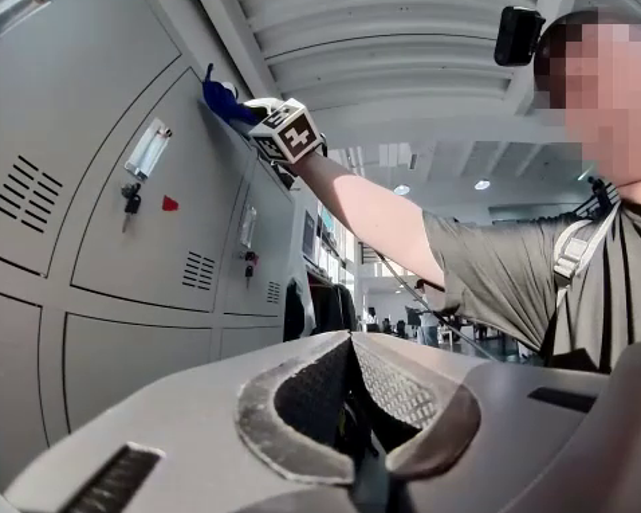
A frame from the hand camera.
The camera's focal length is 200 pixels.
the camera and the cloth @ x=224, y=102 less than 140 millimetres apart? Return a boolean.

false

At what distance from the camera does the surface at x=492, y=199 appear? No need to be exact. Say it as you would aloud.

four thousand eight hundred twenty-two millimetres

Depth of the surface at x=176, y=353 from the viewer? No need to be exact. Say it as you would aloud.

two hundred ninety-seven millimetres

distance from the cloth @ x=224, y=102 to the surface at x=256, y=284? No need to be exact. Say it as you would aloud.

four hundred twenty-nine millimetres

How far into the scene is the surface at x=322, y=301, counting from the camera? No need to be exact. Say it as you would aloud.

one thousand four hundred forty millimetres

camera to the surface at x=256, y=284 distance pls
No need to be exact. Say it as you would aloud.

five hundred forty-two millimetres

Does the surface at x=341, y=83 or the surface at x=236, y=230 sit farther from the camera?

the surface at x=341, y=83

